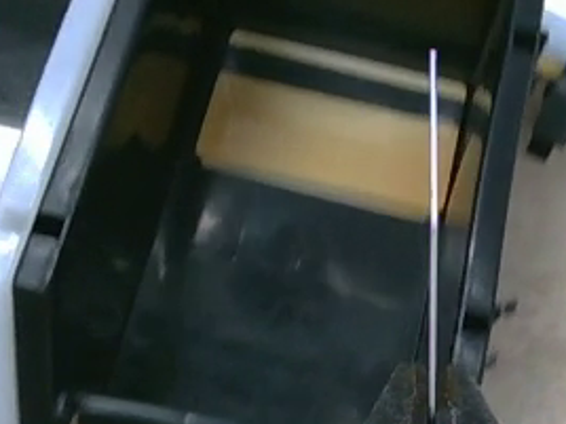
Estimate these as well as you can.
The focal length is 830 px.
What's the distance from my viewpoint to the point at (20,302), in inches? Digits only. 8.7
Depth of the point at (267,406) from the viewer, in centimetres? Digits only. 28.0
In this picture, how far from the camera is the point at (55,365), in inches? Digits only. 9.2
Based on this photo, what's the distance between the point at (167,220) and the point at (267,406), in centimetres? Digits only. 7.4
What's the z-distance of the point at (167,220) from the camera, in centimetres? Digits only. 30.2
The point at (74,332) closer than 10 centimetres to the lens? No.
